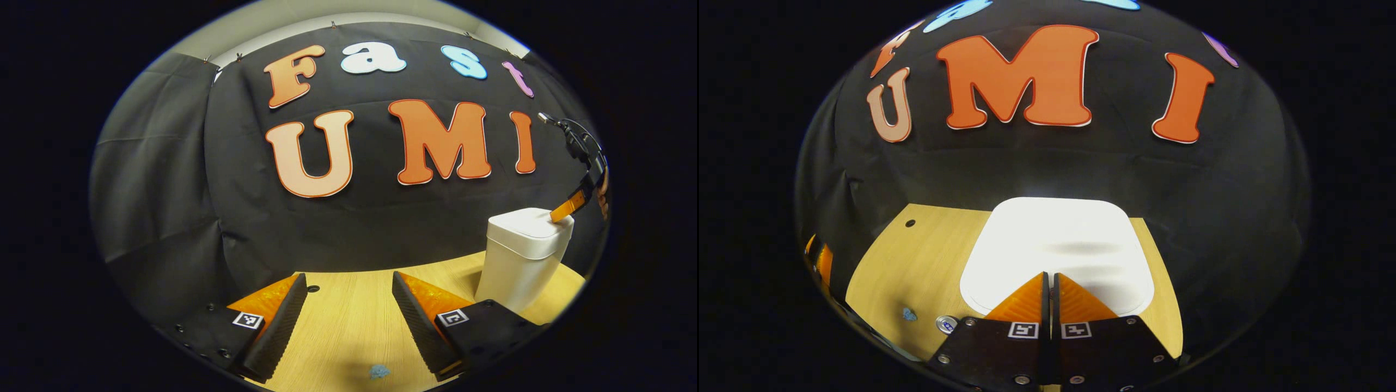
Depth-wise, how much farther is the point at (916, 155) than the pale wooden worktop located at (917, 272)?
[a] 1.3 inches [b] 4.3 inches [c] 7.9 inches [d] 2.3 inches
d
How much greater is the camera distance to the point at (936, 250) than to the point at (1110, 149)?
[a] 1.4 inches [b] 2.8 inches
b
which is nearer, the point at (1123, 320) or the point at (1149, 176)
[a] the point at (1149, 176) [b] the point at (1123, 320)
b
